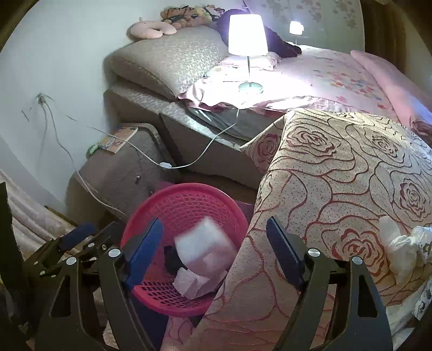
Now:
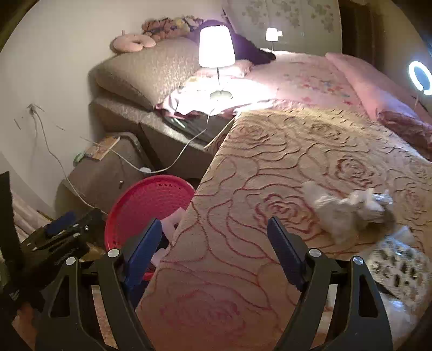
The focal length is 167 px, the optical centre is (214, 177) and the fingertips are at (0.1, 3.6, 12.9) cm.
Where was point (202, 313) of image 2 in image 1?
out of view
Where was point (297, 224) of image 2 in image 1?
[370, 267]
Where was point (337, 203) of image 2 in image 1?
[409, 245]
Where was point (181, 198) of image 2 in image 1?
[217, 211]
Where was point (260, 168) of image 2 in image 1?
[333, 192]
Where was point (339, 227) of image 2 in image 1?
[405, 269]
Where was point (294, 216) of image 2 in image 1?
[368, 256]
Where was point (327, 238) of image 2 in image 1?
[391, 279]
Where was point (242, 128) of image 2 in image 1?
[303, 134]
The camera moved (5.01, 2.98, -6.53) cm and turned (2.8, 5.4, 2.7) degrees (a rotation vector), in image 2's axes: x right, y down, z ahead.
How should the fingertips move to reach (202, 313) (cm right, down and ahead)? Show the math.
Match in image 1: out of view, so can't triangulate
Estimated depth: about 11.8 cm
Right of the camera: about -1.1 cm
Down from the camera: about 12.7 cm
From the fingertips = (right, down, depth) - fingertips = (-1.1, 12.7, 11.8) - (0.1, 3.6, 12.9) = (-1.2, 9.1, -1.1) cm
Is that point where the fingertips would close? no
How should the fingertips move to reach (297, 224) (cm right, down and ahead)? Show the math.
Match in image 1: (370, 267)
Lens distortion: too large to triangulate
Estimated depth: about 15.8 cm
Right of the camera: about 8.9 cm
Down from the camera: about 5.0 cm
From the fingertips = (right, down, depth) - fingertips = (8.9, 5.0, 15.8) - (0.1, 3.6, 12.9) = (8.8, 1.4, 2.9) cm
Is that point where the fingertips would close? no
